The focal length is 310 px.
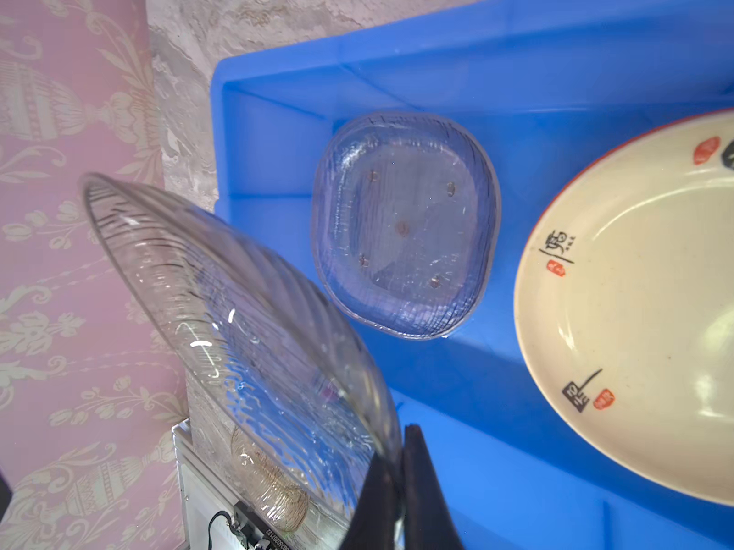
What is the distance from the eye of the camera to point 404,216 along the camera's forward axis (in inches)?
9.05

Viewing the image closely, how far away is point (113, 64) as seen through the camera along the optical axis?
0.464 meters

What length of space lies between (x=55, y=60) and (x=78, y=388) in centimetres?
42.7

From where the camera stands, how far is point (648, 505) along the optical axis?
176mm

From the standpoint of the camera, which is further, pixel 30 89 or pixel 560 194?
pixel 30 89

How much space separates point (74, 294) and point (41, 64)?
27.8 centimetres

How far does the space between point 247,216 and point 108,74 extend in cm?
42.3

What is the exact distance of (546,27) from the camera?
91mm

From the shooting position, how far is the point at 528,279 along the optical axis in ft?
0.523

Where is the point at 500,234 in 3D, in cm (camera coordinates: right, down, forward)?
(9.1, -2.5, 20.0)

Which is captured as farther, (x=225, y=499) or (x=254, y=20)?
(x=225, y=499)

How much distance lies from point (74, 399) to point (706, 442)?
72.4 centimetres

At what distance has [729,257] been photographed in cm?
11.8

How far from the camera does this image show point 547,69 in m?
0.118

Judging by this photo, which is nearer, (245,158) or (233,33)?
(245,158)

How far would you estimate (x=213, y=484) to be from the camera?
0.585 meters

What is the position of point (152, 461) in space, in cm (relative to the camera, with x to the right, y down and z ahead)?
(-40.3, 33.0, 63.6)
